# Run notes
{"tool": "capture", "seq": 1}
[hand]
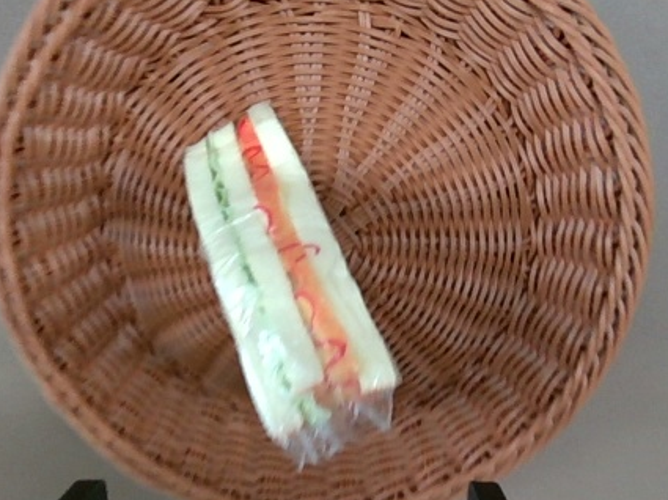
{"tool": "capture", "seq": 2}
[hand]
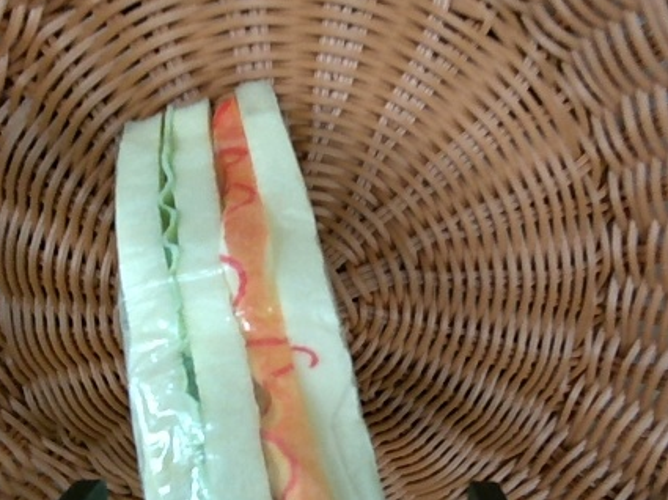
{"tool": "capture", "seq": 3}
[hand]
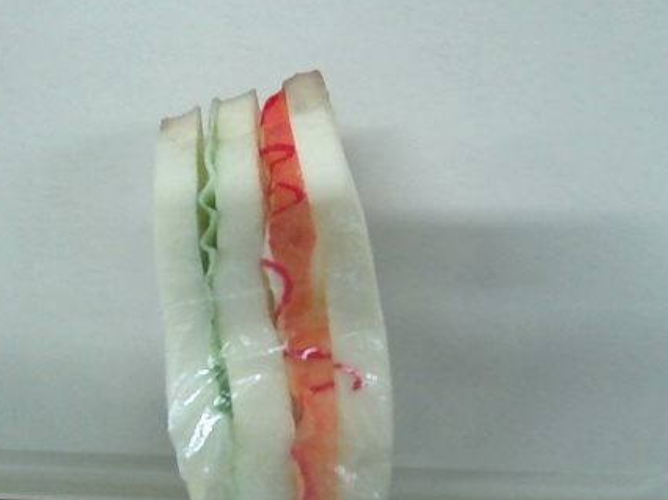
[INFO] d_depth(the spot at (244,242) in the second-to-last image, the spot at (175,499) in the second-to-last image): 2.9 centimeters
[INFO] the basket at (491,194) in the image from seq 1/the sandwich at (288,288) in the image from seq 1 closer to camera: the sandwich
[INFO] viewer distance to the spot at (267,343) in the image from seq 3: 12.8 centimeters
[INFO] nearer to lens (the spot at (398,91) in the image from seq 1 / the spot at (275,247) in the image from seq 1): the spot at (275,247) in the image from seq 1
